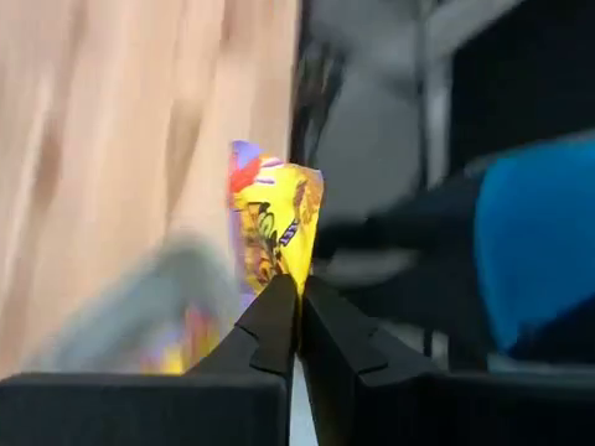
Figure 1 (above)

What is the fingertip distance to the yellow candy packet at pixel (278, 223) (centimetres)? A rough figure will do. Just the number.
2

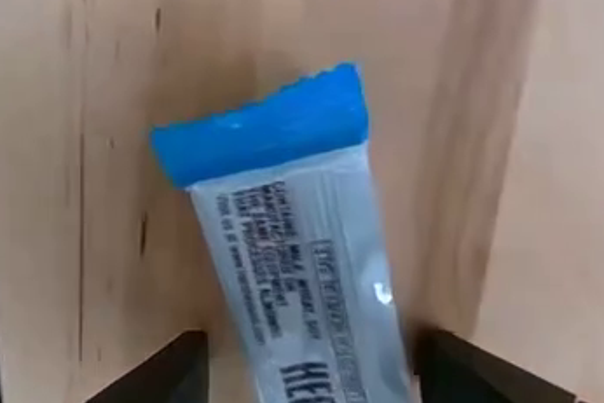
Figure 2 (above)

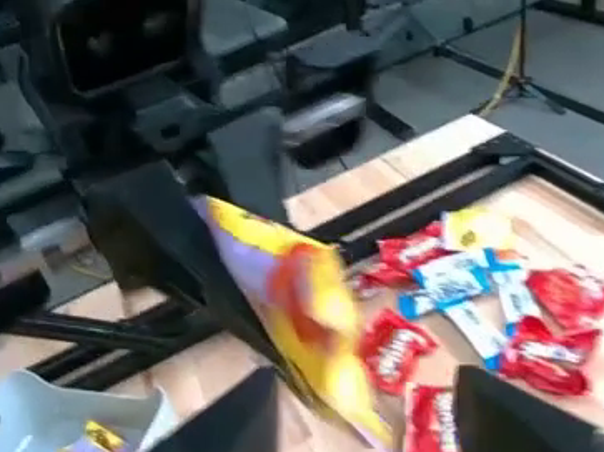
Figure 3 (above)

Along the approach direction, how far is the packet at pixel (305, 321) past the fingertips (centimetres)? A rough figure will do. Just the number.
3

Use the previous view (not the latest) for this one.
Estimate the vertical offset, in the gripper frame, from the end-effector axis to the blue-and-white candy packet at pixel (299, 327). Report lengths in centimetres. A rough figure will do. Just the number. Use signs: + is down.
-1

